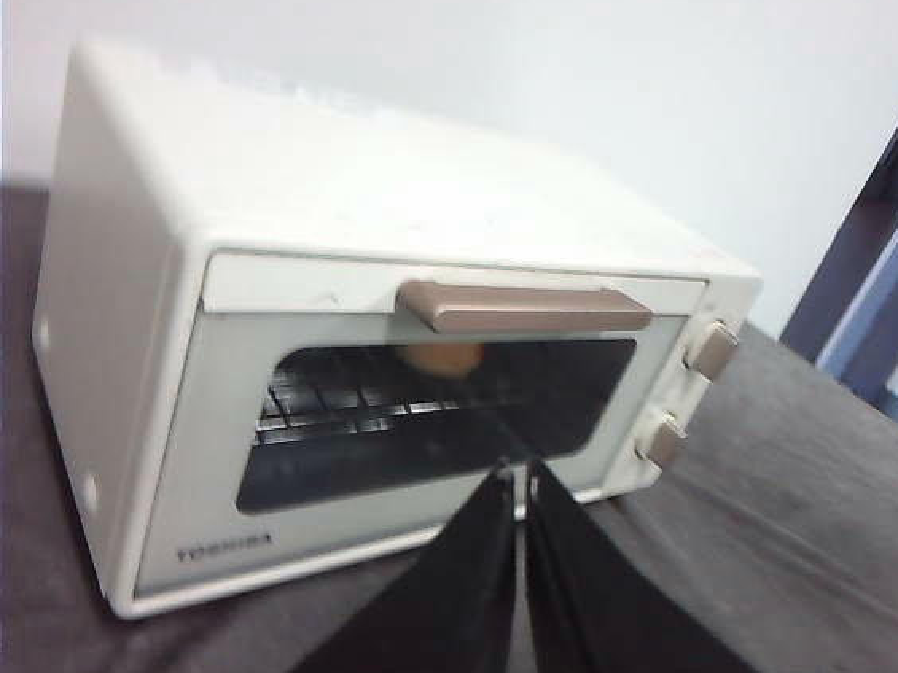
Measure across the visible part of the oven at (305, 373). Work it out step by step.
Real size ≈ 40.0 cm
Edge pixels: (34, 311), (667, 456)
Apparent size = √((667 − 34)² + (456 − 311)²) = 649 px
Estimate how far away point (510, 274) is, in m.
0.323
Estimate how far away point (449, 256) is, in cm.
29.8
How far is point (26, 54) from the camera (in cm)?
59.9
